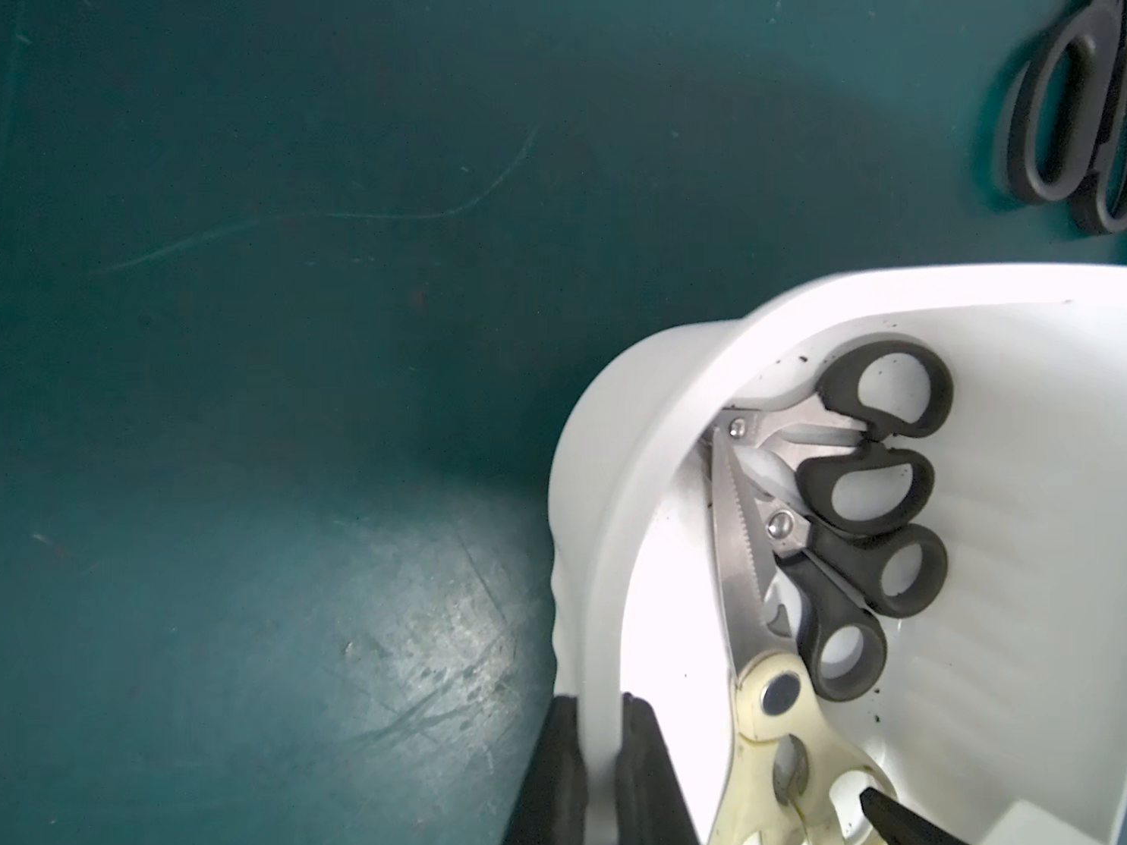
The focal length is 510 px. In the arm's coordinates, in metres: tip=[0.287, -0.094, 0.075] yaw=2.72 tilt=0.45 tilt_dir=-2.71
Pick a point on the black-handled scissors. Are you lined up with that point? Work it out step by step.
Black-handled scissors: pixel (1114, 86)
Going straight down, the gripper lands at: (541, 587)
Offset right in the image ≈ 0.216 m
Offset up in the image ≈ 0.158 m
Image right, in the arm's axes = (cos(yaw), sin(yaw)) = (cos(2.72), sin(2.72)) = (-0.912, 0.409)
Image up, in the arm's axes = (-sin(yaw), cos(yaw)) = (-0.409, -0.912)
Move = offset right × image right + offset up × image up = 0.216 × (-0.912, 0.409) + 0.158 × (-0.409, -0.912) = (-0.262, -0.056) m
Goal = tip + move = (0.287, -0.094) + (-0.262, -0.056) = (0.025, -0.150) m
Length of the move = √((-0.262)² + (-0.056)²) = 0.268 m
Lined up (within 0.02 m)? 0.268 ≥ 0.02, so no
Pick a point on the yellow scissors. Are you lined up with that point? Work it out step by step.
Yellow scissors: pixel (780, 807)
Going straight down, the gripper lands at: (541, 587)
Offset right in the image ≈ 0.081 m
Offset up in the image ≈ -0.081 m
Image right, in the arm's axes = (cos(yaw), sin(yaw)) = (cos(2.72), sin(2.72)) = (-0.912, 0.409)
Image up, in the arm's axes = (-sin(yaw), cos(yaw)) = (-0.409, -0.912)
Move = offset right × image right + offset up × image up = 0.081 × (-0.912, 0.409) + (-0.081) × (-0.409, -0.912) = (-0.041, 0.107) m
Goal = tip + move = (0.287, -0.094) + (-0.041, 0.107) = (0.246, 0.013) m
Length of the move = √((-0.041)² + 0.107²) = 0.115 m
Lined up (within 0.02 m)? 0.115 ≥ 0.02, so no
